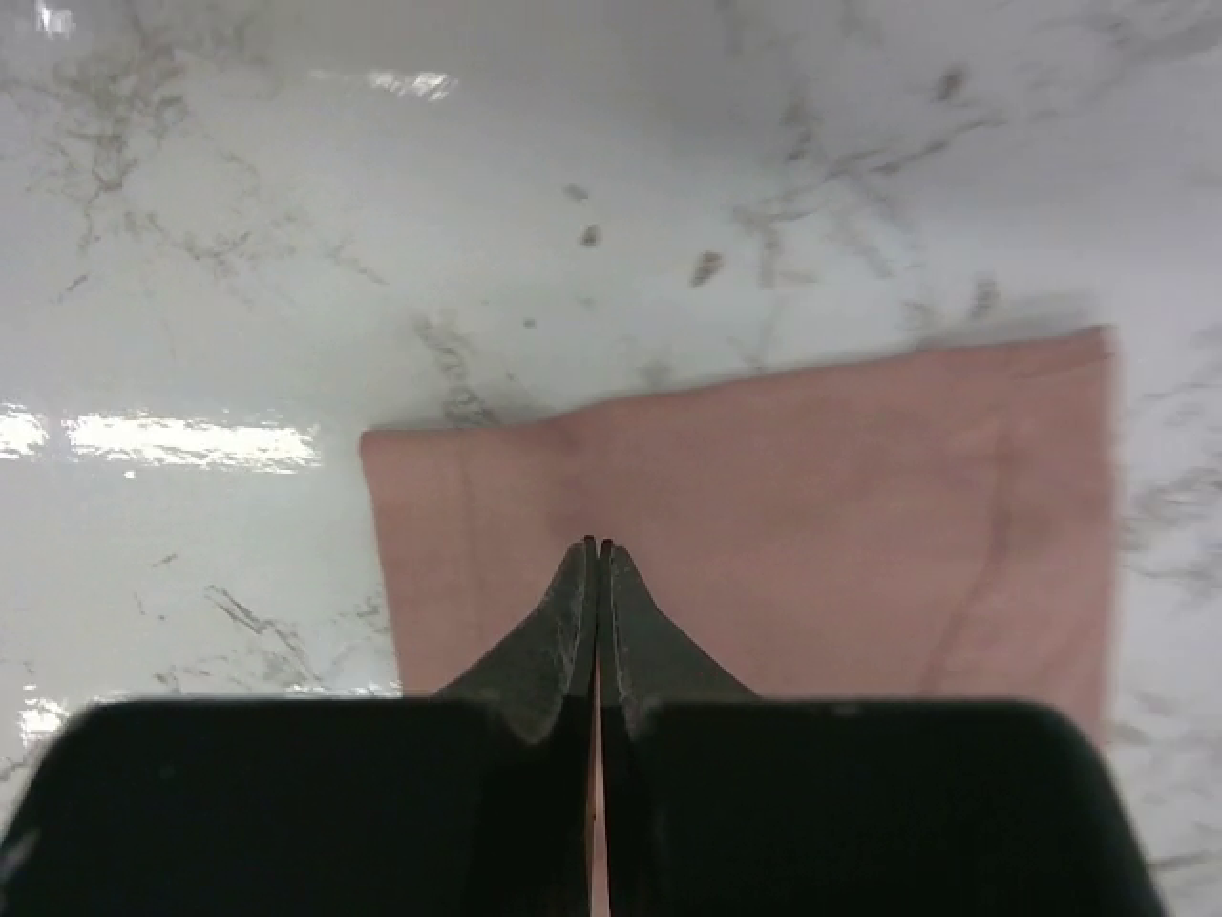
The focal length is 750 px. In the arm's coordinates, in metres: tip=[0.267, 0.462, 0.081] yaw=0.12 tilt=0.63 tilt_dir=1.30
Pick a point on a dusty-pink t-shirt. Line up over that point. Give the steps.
Dusty-pink t-shirt: pixel (821, 501)
Spot straight below the gripper: (538, 472)
Error right in the picture ≈ 0.090 m
Error up in the picture ≈ -0.017 m
Picture right, in the arm's axes = (cos(yaw), sin(yaw)) = (cos(0.12), sin(0.12)) = (0.993, 0.120)
Picture up, in the arm's axes = (-sin(yaw), cos(yaw)) = (-0.120, 0.993)
Move = error right · picture right + error up · picture up = 0.090 · (0.993, 0.120) + (-0.017) · (-0.120, 0.993) = (0.091, -0.006) m
Target = tip + move = (0.267, 0.462) + (0.091, -0.006) = (0.358, 0.456) m
Length of the move = √(0.091² + (-0.006)²) = 0.091 m
Lined up before the move (within 0.02 m)? 0.091 ≥ 0.02, so no
